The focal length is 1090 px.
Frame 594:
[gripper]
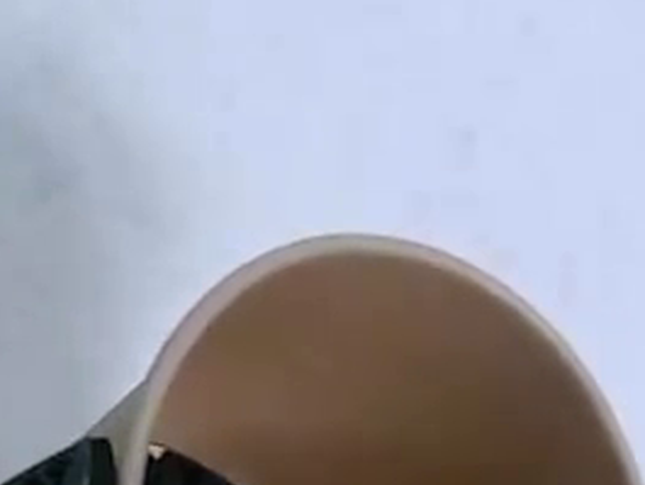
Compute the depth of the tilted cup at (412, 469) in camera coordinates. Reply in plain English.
The distance between the lens and the tilted cup at (412, 469) is 7.9 in.
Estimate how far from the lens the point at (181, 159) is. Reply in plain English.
The estimated depth of the point at (181, 159) from the camera is 9.6 in.
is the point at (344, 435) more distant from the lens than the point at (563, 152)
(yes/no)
no
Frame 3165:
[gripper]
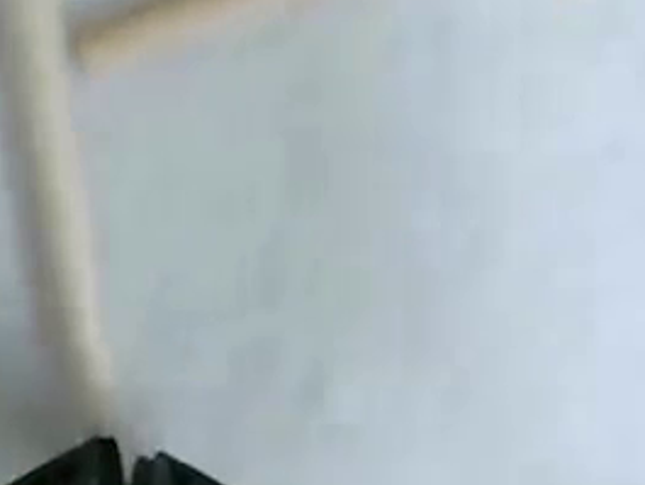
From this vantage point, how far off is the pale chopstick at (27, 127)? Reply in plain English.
The pale chopstick at (27, 127) has a depth from the camera of 4.5 in.
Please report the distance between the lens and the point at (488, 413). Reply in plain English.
The range from the camera to the point at (488, 413) is 4.8 in.
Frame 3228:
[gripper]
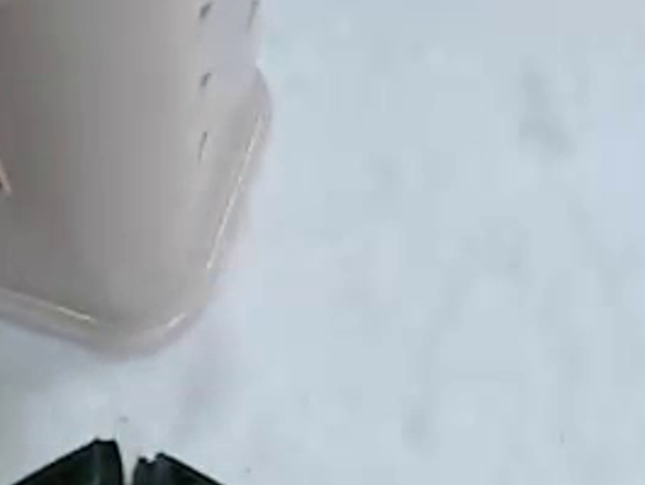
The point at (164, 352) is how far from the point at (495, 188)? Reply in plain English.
The 3D distance between the point at (495, 188) and the point at (164, 352) comes to 3.0 in.
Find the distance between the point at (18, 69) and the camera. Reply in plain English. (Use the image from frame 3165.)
As far as I can tell, the point at (18, 69) is 4.5 in from the camera.
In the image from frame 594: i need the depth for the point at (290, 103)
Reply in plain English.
The camera is separated from the point at (290, 103) by 9.6 in.
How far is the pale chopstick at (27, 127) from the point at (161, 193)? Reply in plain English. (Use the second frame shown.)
Between the pale chopstick at (27, 127) and the point at (161, 193), the distance is 0.6 in.
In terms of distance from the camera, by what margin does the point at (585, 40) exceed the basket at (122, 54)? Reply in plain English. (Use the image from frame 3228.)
Compared with the basket at (122, 54), the point at (585, 40) is farther from the lens by 4.6 in.
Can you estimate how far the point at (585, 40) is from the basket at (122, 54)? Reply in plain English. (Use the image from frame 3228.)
The distance from the basket at (122, 54) to the point at (585, 40) is 5.6 in.
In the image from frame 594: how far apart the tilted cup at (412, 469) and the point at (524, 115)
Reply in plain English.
The actual distance between the tilted cup at (412, 469) and the point at (524, 115) is close to 3.5 in.
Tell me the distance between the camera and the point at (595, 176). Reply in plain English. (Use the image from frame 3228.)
Seen from the camera, the point at (595, 176) lies at a depth of 9.4 in.
